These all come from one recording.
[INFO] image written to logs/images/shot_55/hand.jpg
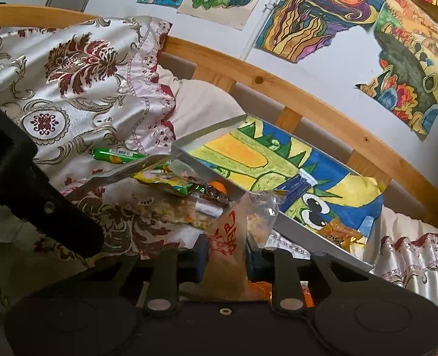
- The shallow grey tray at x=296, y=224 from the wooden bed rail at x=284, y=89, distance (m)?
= 0.334
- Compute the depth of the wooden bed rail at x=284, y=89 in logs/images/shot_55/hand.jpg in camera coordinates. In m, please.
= 0.470
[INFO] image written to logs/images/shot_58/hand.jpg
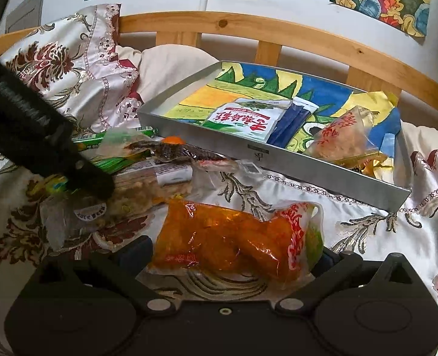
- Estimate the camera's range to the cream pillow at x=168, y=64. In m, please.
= 0.404
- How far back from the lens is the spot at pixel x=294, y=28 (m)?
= 0.345
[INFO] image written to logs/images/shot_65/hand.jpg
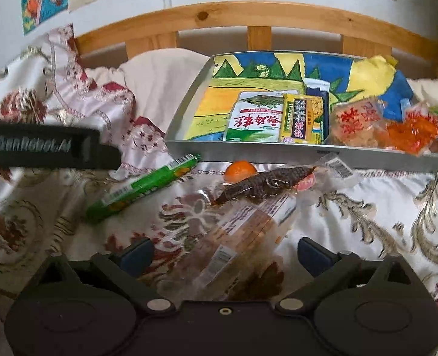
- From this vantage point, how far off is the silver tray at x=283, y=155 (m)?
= 0.225
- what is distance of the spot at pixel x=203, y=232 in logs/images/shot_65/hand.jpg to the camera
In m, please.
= 0.179
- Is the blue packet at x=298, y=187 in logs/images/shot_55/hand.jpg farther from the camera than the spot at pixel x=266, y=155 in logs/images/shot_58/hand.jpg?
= Yes.
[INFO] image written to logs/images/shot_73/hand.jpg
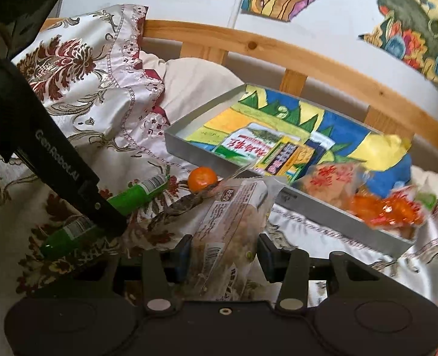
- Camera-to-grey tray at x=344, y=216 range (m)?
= 0.207
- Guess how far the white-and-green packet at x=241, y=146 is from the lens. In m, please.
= 0.312
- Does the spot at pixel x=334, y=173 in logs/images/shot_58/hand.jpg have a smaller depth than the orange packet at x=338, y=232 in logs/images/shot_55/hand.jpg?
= Yes.
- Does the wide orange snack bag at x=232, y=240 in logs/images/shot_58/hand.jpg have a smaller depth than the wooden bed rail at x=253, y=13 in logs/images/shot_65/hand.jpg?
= Yes.
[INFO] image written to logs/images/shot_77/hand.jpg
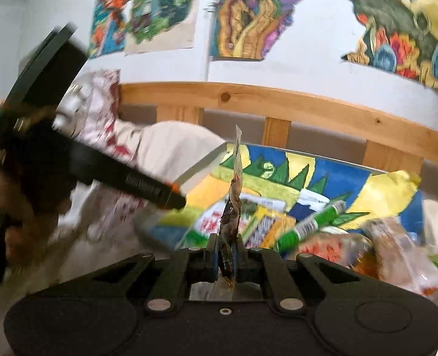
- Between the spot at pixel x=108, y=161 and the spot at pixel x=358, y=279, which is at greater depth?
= spot at pixel x=108, y=161
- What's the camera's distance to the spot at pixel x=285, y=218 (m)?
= 0.253
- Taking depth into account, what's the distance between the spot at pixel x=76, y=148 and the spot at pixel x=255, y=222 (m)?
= 0.201
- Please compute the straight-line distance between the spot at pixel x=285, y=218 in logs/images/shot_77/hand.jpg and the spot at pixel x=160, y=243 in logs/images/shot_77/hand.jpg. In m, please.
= 0.150
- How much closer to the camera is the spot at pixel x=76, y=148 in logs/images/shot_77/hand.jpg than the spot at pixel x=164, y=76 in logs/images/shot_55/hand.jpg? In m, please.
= 0.383
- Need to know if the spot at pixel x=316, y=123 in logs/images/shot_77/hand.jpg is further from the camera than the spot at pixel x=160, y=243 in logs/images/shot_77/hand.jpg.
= Yes.
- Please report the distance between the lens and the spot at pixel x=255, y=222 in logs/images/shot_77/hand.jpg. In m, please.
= 0.255
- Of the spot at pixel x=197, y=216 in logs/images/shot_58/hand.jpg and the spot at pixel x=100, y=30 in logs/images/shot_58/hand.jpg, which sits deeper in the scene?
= spot at pixel x=100, y=30 in logs/images/shot_58/hand.jpg
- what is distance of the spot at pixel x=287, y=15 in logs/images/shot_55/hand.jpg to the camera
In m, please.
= 0.467
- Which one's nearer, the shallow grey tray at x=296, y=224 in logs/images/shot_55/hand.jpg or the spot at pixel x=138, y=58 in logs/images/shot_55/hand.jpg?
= shallow grey tray at x=296, y=224 in logs/images/shot_55/hand.jpg
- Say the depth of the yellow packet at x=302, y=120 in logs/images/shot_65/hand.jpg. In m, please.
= 0.247
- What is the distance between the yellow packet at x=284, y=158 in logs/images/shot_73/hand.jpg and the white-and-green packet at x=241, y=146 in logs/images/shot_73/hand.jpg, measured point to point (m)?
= 0.063
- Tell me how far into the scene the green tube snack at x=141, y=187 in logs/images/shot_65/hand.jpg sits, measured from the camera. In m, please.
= 0.224
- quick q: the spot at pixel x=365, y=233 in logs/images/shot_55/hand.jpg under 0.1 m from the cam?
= No.
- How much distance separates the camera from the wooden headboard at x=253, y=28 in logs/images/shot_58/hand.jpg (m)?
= 0.377
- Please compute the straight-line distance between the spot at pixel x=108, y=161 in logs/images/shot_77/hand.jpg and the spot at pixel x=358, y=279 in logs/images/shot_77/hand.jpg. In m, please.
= 0.141
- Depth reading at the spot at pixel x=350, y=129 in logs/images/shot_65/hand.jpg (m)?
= 0.212
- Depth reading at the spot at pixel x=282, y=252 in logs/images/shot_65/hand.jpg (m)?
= 0.159
